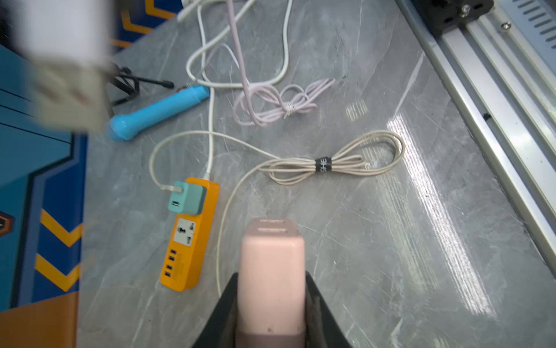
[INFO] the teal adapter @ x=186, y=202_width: 4.6 cm
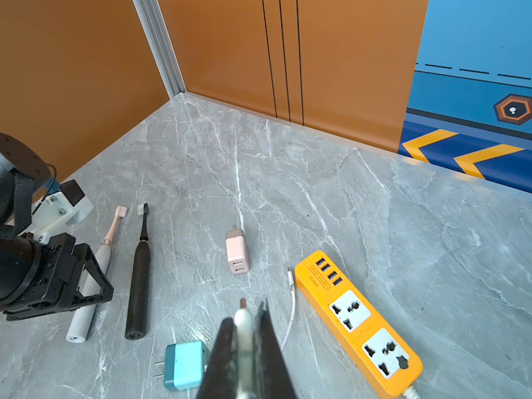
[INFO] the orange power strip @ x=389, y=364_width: 5.4 cm
